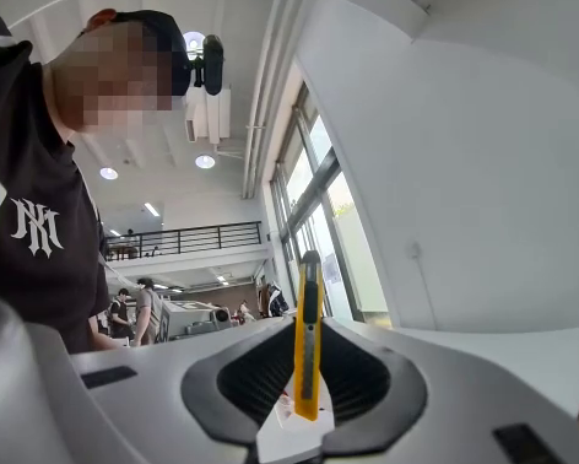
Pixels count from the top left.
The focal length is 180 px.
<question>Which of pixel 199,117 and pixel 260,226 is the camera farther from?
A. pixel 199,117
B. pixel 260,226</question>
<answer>B</answer>
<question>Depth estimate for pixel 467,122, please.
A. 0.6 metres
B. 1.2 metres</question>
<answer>A</answer>
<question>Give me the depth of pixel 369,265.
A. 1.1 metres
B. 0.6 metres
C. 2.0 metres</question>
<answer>C</answer>
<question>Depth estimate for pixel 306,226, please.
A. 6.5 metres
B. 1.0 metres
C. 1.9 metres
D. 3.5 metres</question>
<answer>D</answer>
